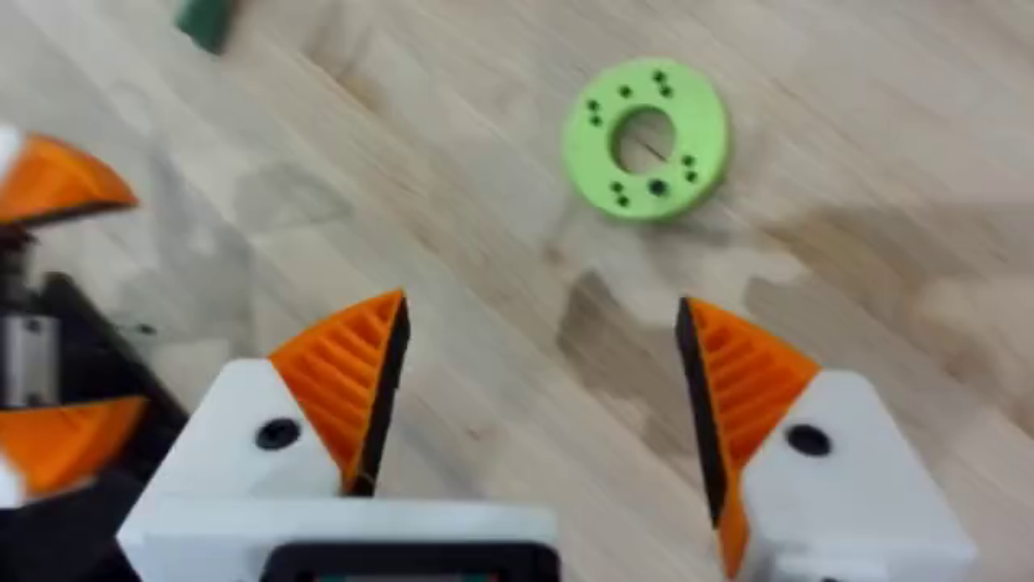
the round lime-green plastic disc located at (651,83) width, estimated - 8.8cm
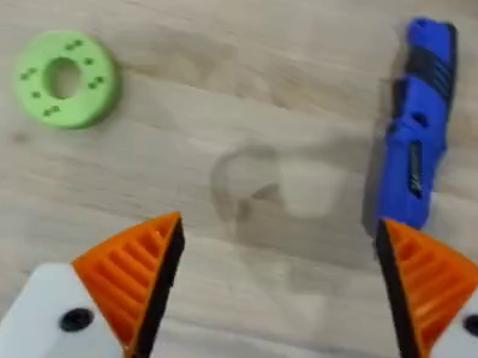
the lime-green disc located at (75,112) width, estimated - 9.4cm
